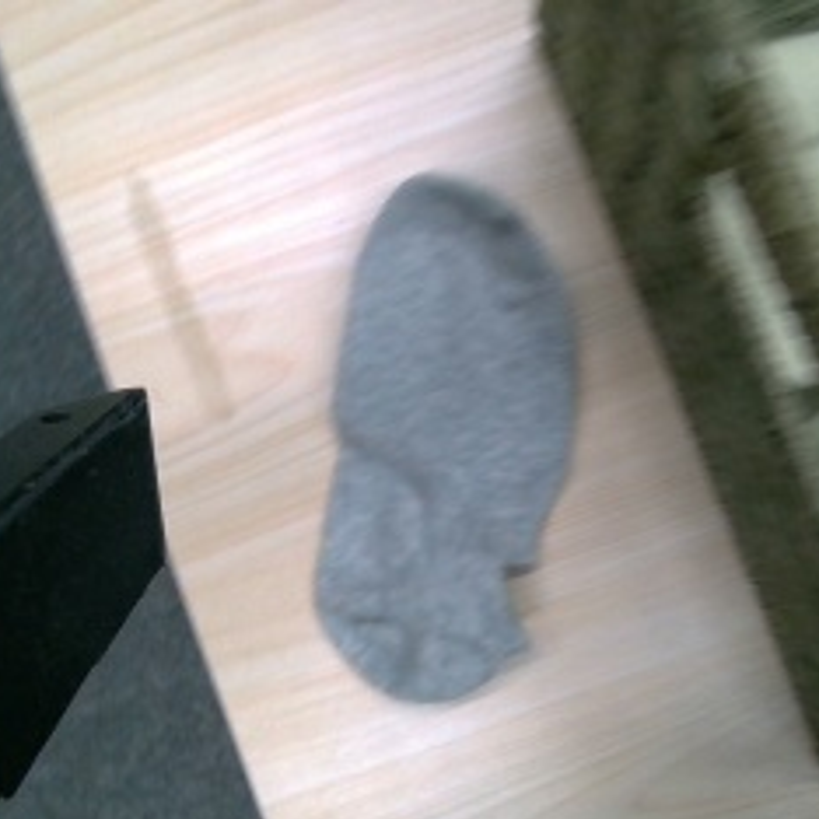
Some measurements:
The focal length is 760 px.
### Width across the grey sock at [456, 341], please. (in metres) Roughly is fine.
That'd be about 0.07 m.

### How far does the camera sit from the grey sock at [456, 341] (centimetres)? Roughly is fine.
Looks like 24 cm.

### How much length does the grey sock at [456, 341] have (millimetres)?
Approximately 160 mm.

